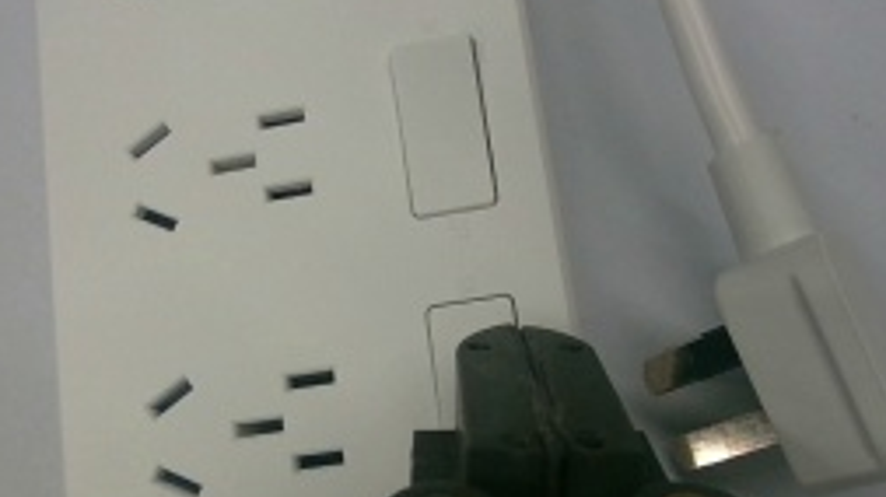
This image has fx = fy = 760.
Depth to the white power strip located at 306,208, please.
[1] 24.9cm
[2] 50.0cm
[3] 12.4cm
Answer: [3]
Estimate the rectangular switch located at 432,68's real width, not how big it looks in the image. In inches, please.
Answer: 0.5in
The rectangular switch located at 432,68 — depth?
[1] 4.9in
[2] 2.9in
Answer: [1]
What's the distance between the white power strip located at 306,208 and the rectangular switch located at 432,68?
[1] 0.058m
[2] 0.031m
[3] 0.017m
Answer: [2]
